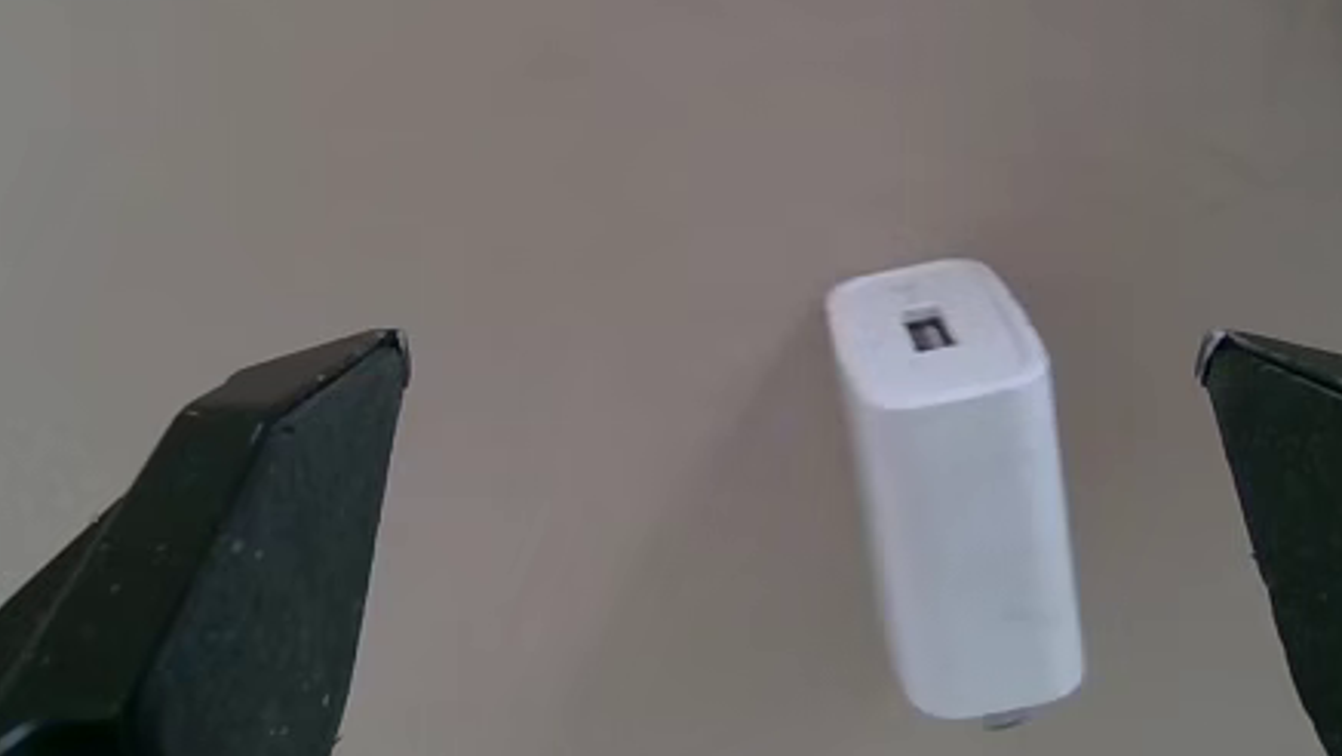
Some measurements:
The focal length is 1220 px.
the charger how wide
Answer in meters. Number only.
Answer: 0.024
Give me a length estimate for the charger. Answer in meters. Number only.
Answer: 0.058
